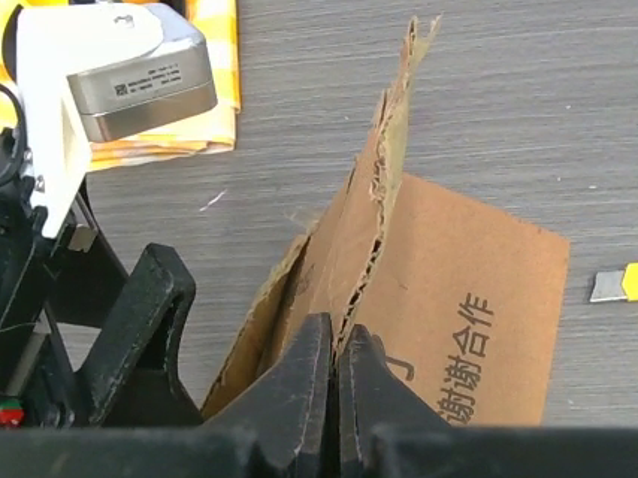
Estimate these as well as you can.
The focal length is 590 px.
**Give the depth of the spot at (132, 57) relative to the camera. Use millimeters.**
172 mm.

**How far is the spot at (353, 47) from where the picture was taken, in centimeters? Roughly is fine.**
45 cm.

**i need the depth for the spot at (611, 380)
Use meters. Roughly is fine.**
0.32 m.

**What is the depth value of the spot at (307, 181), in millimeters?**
410 mm.

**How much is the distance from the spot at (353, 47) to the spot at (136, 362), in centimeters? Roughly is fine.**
34 cm.

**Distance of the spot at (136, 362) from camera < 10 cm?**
No.

